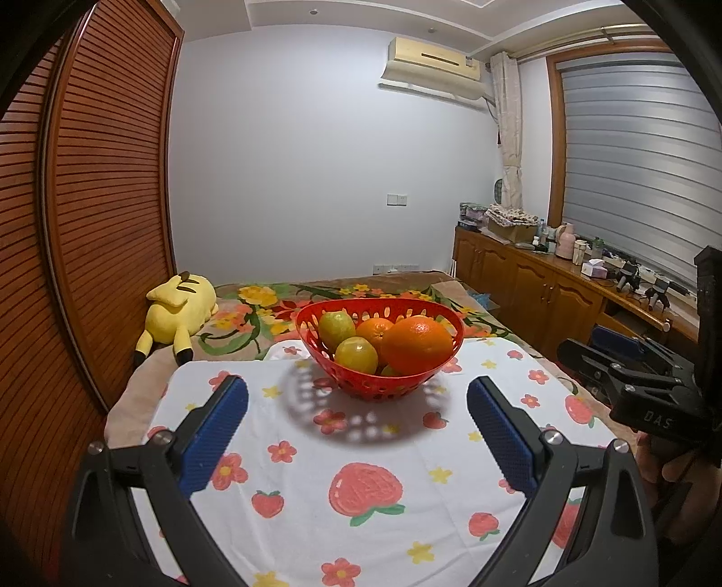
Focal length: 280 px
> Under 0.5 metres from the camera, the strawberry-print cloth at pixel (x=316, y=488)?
yep
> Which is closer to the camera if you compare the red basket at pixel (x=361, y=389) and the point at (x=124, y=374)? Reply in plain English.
The red basket at pixel (x=361, y=389) is closer.
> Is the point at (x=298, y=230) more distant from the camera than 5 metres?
nope
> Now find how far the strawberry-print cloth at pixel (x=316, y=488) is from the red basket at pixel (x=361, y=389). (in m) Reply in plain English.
The distance is about 0.14 metres.
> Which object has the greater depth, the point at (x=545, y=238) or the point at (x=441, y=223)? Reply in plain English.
I'd go with the point at (x=441, y=223).
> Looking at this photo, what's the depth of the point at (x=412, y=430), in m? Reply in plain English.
Estimated at 0.33 metres.
